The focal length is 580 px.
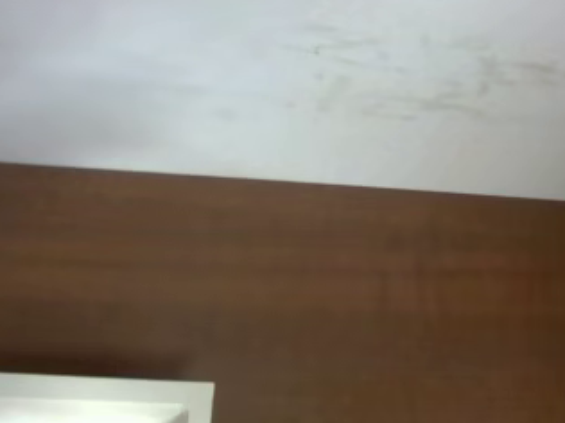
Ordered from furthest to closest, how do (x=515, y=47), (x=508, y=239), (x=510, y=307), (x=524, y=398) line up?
(x=508, y=239) > (x=510, y=307) > (x=524, y=398) > (x=515, y=47)

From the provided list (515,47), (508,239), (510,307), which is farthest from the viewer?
(508,239)

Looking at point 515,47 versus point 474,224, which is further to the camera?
point 474,224

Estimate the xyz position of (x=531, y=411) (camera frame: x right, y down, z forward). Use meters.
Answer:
(0.234, 0.188, 0.512)

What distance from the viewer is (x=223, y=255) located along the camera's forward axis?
23.22 inches

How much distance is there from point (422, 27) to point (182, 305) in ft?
1.070

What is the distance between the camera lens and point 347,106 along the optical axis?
543 mm

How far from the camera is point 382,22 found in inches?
18.16

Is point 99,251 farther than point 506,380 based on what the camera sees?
Yes

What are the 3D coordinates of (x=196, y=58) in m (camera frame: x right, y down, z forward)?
(-0.070, -0.127, 0.507)

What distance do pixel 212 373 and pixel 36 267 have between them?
0.196m

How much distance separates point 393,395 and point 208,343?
176 millimetres

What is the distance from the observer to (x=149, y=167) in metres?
0.634

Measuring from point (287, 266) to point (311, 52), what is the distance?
0.687 ft

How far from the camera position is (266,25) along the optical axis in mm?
473

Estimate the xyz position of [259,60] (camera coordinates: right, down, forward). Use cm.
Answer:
(-1.8, -12.7, 50.4)

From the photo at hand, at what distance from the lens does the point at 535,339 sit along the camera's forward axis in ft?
1.814

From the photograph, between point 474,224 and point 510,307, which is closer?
point 510,307

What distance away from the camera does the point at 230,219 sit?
0.615 m

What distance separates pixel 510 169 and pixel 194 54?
1.128ft

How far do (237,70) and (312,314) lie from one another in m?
0.233

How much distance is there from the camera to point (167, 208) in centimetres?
61.7

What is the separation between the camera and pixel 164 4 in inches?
18.23
